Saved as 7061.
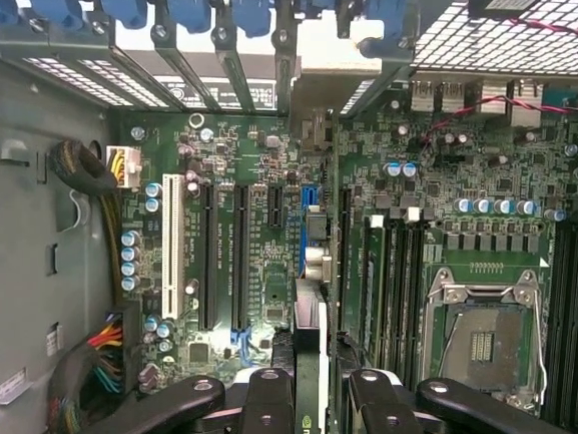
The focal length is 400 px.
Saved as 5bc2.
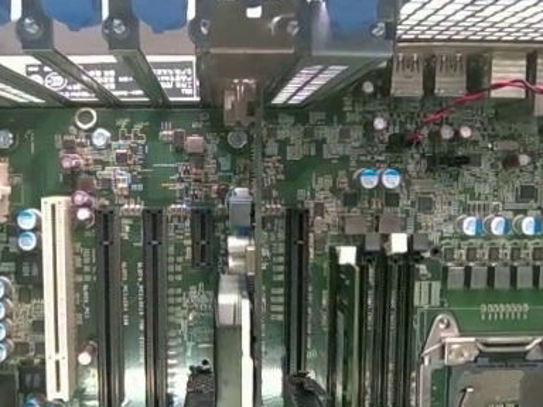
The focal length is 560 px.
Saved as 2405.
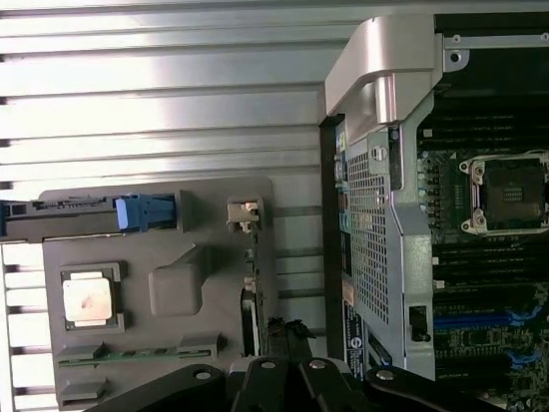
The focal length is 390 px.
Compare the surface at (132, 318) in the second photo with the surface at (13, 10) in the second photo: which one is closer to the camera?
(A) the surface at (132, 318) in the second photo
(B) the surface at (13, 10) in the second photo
B
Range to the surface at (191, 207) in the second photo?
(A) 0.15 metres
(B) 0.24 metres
B
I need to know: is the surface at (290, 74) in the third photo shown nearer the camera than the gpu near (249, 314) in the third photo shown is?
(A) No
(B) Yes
A
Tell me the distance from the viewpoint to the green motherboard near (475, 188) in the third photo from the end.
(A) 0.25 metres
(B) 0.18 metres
A
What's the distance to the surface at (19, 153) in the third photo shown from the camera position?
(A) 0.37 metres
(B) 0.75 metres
A
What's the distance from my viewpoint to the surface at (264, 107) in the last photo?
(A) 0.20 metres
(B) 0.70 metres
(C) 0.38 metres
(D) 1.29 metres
C
